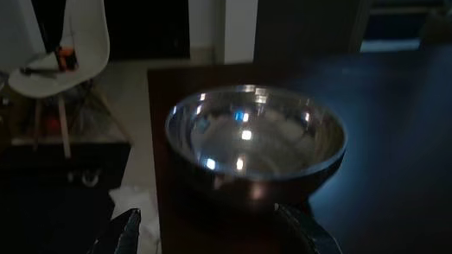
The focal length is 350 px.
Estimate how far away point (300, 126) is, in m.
0.36
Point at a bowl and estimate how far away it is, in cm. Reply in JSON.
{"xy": [256, 147], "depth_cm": 36.5}
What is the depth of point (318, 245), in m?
0.08
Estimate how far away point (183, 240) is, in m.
0.32
